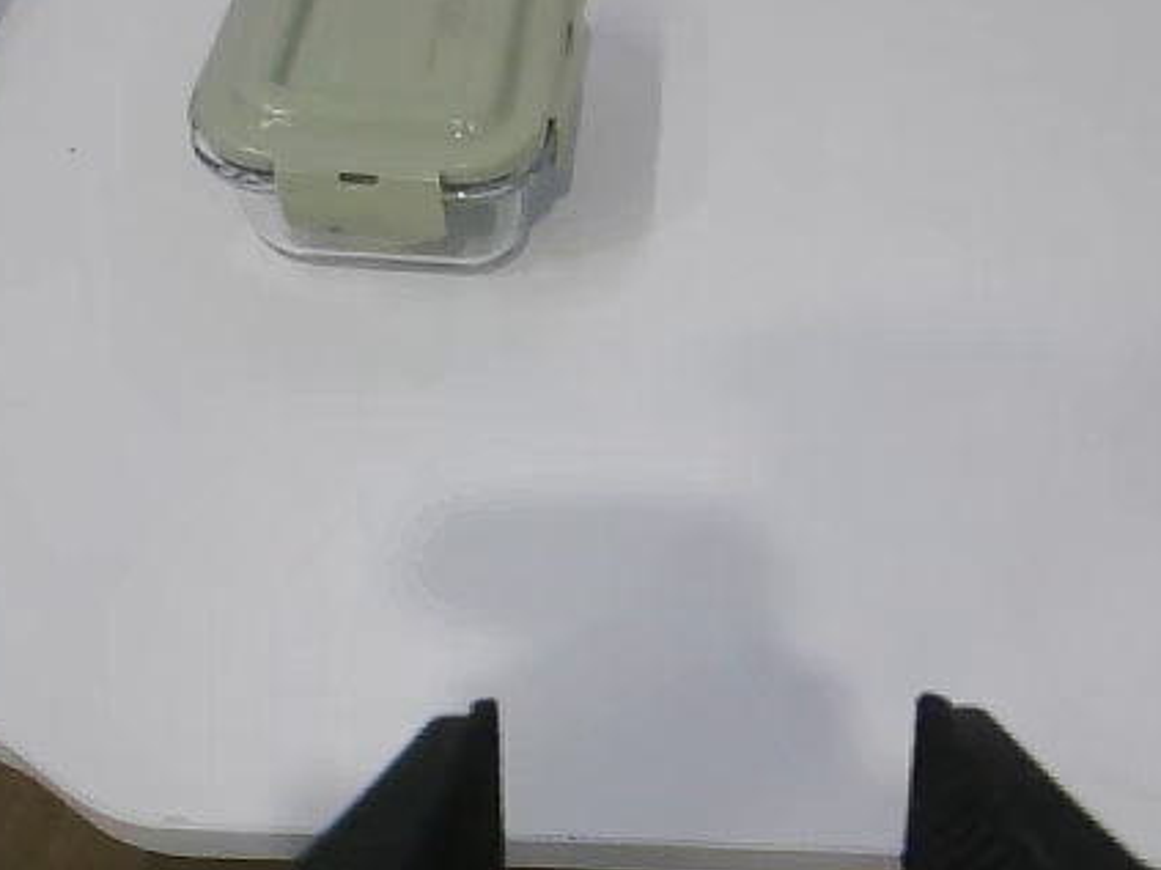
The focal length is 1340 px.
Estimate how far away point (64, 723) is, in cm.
32.3
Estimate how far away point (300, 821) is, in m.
0.315
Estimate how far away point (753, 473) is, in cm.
38.5
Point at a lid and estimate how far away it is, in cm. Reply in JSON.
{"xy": [393, 45], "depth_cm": 38.2}
